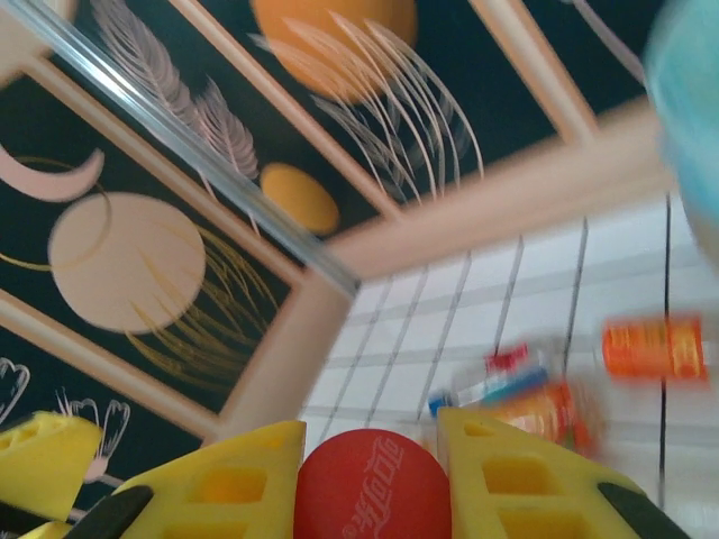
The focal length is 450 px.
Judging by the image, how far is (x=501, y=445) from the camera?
0.074 meters

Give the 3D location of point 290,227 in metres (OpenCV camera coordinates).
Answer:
(-0.150, -0.103, 0.974)

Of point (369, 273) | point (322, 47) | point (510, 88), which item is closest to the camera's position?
point (510, 88)

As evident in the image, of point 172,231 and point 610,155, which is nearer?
point 610,155

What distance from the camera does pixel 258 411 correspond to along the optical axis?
0.859 m

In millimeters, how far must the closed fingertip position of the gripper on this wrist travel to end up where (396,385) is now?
614

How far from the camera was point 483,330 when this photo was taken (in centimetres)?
62.4

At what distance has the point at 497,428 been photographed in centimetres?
7.9

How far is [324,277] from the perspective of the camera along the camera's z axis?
1032 mm

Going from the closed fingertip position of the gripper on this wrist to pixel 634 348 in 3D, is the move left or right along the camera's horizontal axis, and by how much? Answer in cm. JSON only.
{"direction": "right", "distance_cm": 24.0}

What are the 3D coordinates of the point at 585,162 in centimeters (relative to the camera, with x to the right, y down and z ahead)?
(30.2, -14.9, 58.8)

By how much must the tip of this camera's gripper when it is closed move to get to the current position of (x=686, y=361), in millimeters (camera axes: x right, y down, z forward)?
(266, 37, 266)

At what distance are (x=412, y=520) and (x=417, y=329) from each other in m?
0.680

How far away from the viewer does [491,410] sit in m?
0.461

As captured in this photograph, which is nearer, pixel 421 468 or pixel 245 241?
pixel 421 468

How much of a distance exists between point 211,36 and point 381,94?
277 millimetres

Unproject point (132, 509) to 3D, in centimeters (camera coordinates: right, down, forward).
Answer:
(-3.0, 3.1, 5.8)

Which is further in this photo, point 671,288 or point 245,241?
point 245,241

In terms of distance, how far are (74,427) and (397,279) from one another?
719 millimetres

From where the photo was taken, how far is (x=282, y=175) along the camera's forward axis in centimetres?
86.6

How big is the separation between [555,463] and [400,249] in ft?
2.763

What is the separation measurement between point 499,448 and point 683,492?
0.389 metres

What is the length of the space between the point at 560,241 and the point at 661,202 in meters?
0.129

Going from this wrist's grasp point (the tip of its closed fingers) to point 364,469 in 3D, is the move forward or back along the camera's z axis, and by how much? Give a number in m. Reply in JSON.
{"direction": "back", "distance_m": 0.017}

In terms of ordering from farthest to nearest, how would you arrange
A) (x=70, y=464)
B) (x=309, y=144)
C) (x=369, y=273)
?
(x=369, y=273) > (x=309, y=144) > (x=70, y=464)

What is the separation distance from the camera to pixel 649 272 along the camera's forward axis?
491 millimetres

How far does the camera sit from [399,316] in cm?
80.6
